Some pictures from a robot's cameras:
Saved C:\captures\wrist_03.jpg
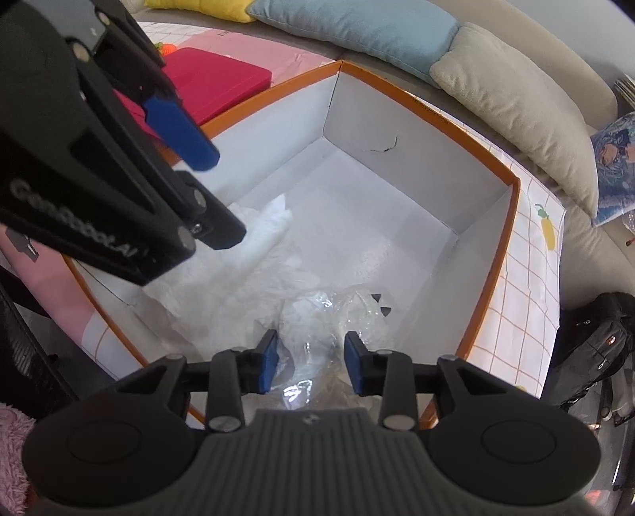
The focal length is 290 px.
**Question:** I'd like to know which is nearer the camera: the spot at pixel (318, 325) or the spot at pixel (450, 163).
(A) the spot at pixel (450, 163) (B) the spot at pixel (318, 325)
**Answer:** B

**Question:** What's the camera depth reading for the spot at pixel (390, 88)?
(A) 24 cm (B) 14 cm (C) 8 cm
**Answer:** A

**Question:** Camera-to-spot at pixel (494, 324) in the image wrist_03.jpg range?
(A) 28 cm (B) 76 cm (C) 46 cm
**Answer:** A

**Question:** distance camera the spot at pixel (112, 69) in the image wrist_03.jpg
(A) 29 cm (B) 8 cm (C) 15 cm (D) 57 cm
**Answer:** B

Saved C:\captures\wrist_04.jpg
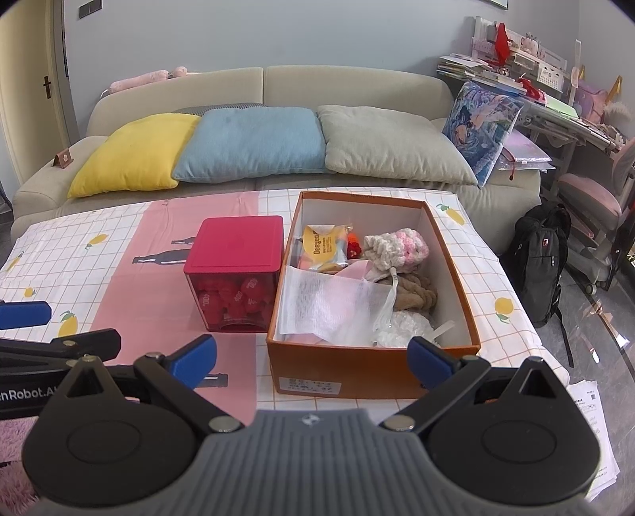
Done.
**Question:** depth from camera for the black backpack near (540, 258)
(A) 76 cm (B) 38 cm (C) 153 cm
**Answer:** A

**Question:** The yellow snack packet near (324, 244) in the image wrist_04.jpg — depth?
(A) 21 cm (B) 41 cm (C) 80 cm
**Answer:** B

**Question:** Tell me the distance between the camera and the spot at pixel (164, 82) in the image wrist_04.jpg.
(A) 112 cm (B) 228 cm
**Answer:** A

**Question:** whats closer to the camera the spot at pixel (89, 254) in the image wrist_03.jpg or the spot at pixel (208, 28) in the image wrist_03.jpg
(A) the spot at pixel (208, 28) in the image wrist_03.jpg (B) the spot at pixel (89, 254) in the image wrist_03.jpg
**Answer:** B

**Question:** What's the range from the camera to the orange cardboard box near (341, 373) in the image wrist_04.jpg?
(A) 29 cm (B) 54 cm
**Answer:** A

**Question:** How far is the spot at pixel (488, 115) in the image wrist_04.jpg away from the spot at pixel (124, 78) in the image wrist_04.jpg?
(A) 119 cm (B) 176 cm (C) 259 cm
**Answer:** B

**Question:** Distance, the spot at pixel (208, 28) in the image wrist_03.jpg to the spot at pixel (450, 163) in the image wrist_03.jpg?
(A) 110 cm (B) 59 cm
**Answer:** B

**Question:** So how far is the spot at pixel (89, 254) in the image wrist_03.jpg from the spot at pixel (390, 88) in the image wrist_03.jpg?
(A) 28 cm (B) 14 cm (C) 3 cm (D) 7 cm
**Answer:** A

